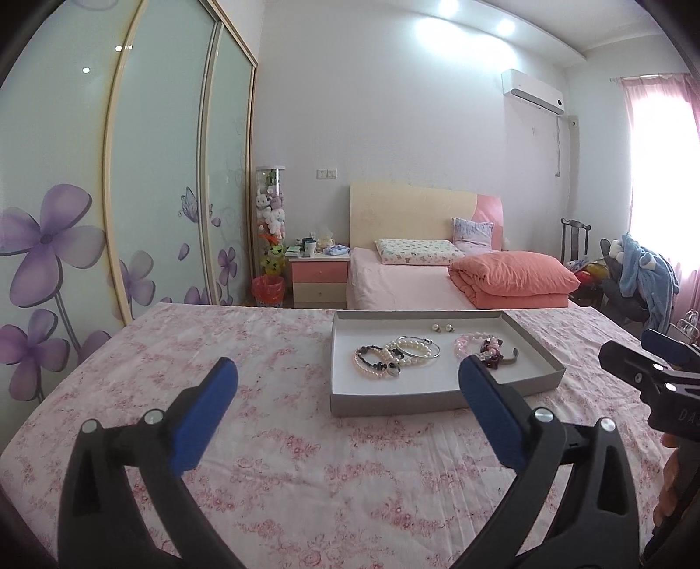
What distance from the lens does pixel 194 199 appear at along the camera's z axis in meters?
1.275

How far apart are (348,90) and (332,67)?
0.290 meters

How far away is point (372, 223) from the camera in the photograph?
223.8cm

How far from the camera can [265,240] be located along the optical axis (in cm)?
211.0

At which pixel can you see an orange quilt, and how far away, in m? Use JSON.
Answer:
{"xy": [512, 280], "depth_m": 1.169}

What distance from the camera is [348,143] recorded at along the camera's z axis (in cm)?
208.3

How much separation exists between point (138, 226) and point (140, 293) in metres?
0.278

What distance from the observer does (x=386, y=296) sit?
4.578ft

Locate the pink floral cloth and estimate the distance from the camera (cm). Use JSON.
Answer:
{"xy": [285, 460], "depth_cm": 21.2}

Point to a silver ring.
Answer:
(393, 371)

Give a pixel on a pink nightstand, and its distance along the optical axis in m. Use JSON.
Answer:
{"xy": [317, 280], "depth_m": 2.085}

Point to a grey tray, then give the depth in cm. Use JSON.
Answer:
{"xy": [394, 403], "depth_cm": 26.4}

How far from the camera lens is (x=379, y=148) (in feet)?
6.916

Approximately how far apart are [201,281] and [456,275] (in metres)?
1.558

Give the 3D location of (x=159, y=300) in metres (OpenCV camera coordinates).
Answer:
(-0.862, 0.069, 1.001)

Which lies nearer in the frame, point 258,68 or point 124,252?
point 124,252

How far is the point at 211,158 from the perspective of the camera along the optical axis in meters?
1.371

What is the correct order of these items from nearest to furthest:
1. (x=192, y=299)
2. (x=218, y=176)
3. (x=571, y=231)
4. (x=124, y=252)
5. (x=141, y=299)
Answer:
(x=124, y=252)
(x=141, y=299)
(x=192, y=299)
(x=218, y=176)
(x=571, y=231)

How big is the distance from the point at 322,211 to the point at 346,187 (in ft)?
0.980

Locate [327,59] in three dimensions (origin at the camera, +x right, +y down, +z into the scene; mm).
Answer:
(-195, -2044, 1783)

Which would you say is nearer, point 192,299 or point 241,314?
point 241,314

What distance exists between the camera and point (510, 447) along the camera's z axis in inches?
2.37
